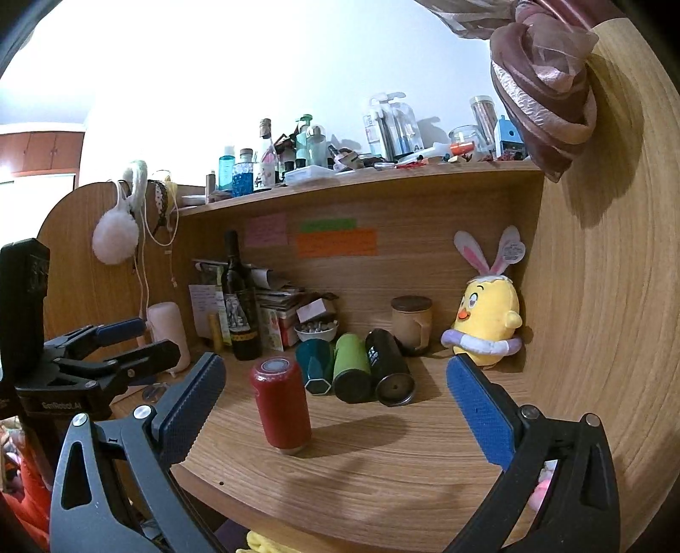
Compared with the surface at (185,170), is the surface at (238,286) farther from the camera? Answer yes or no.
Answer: no
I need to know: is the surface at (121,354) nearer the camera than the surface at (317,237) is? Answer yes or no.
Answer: yes
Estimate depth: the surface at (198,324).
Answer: about 644 millimetres
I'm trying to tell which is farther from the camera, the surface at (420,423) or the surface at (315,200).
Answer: the surface at (315,200)
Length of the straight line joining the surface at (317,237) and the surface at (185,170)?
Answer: about 615 millimetres
